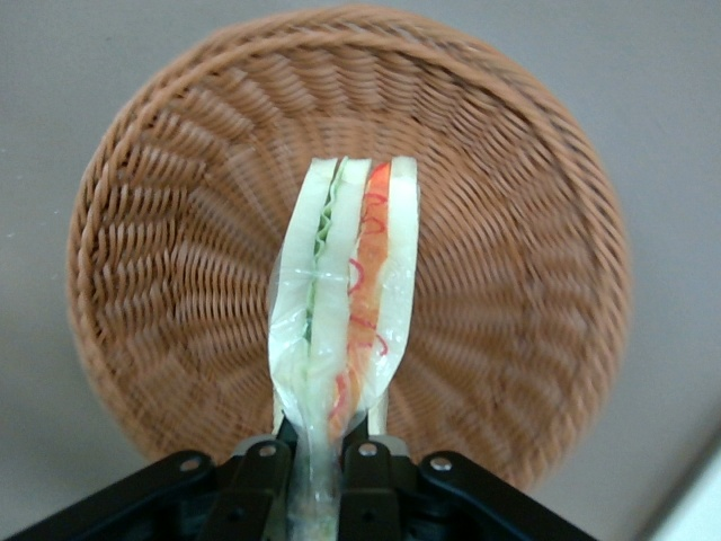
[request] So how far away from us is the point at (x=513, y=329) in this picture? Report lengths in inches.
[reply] About 10.5 inches.
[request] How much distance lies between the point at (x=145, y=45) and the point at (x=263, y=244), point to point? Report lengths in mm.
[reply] ~132 millimetres
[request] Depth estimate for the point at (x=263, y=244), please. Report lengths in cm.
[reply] Maybe 26.1 centimetres.
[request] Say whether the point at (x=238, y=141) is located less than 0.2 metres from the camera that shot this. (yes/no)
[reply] no
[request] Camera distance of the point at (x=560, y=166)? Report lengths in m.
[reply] 0.205 metres.
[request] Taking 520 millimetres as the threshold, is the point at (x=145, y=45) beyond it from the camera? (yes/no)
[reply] no
